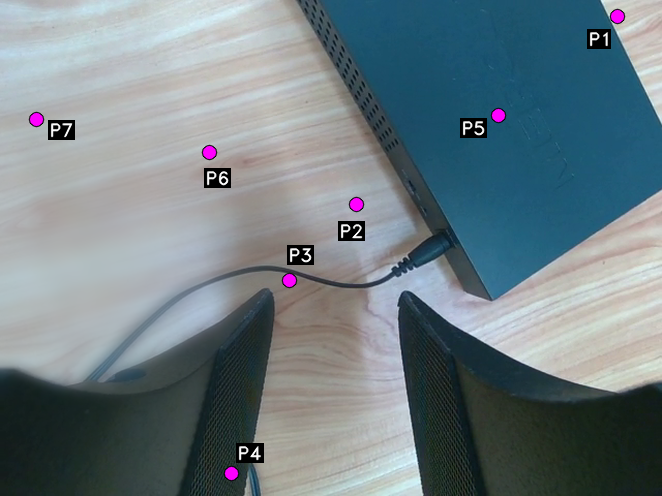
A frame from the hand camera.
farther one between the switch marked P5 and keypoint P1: Keypoint P1
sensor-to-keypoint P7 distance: 15.8 centimeters
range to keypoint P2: 17.5 centimeters
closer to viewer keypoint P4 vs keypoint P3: Keypoint P4
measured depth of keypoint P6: 16.6 centimeters
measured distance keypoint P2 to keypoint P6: 6.5 centimeters
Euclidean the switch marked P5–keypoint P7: 18.1 centimeters
